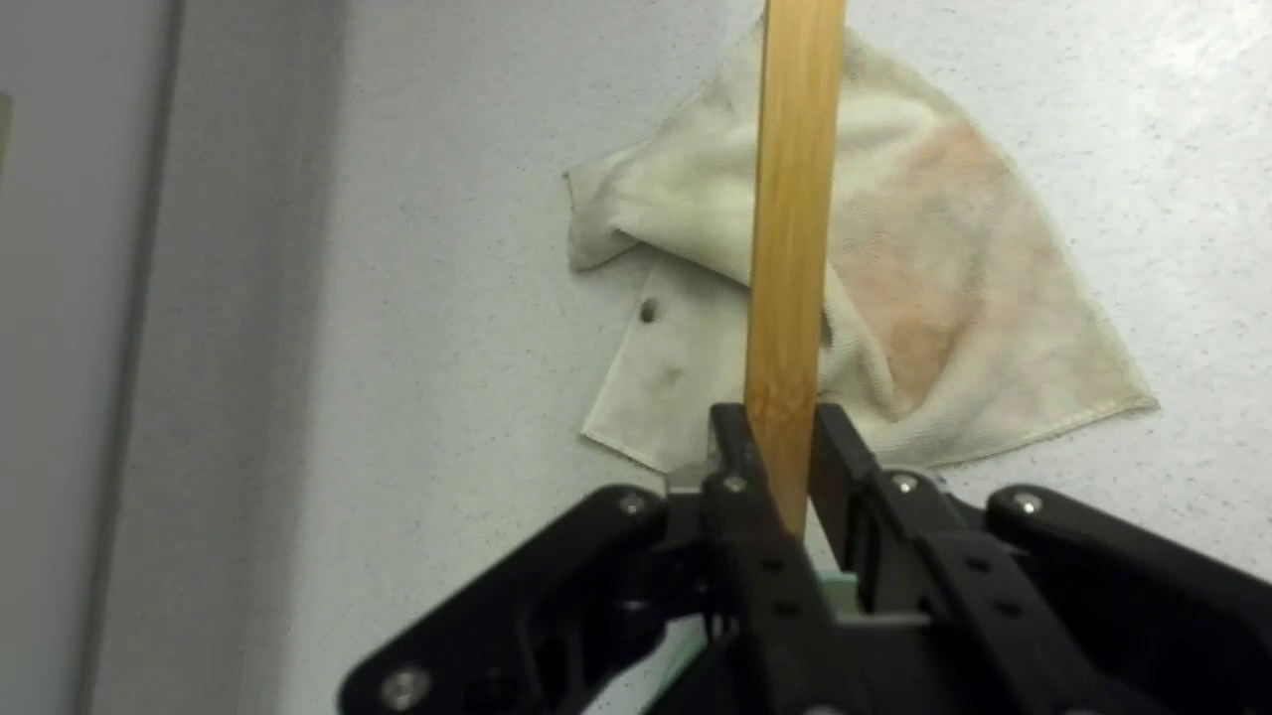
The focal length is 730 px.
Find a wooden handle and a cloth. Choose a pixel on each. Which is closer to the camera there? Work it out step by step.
Wooden handle: at (783, 110), depth ≈ 15.2 cm
Cloth: at (978, 360), depth ≈ 33.1 cm
Depths: 15.2 < 33.1
Closer to the camera: wooden handle
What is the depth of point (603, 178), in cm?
44.9
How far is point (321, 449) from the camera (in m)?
0.51
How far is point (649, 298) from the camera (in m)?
0.42
